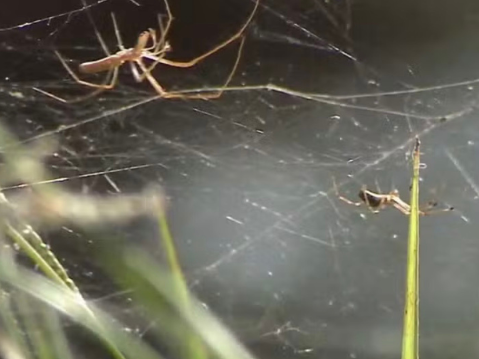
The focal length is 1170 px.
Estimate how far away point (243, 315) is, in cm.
14.4
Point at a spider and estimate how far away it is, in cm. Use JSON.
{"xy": [386, 202], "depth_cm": 13.7}
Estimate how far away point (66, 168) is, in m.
0.141
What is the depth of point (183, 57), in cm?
14.0
